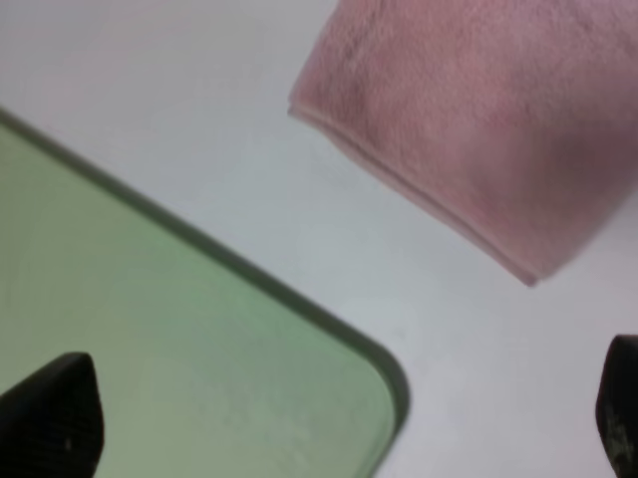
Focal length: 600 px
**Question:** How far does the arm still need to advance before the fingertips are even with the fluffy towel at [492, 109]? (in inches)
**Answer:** 6.8 inches.

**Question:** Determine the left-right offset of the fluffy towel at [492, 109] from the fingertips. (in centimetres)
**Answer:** Right by 7.4 centimetres.

